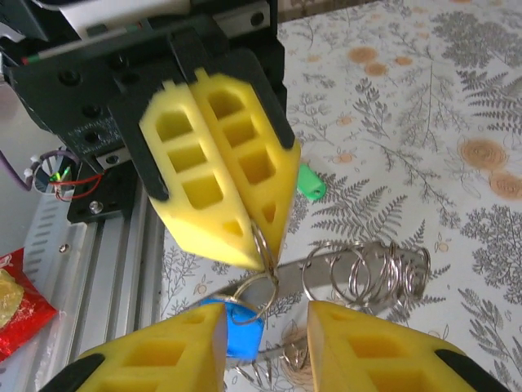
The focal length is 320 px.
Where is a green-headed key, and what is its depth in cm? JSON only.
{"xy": [310, 181], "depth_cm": 31.5}
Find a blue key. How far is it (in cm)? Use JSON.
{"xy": [245, 336], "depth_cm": 11.2}
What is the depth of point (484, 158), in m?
0.305
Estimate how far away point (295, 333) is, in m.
0.239
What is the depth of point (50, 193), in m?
0.373
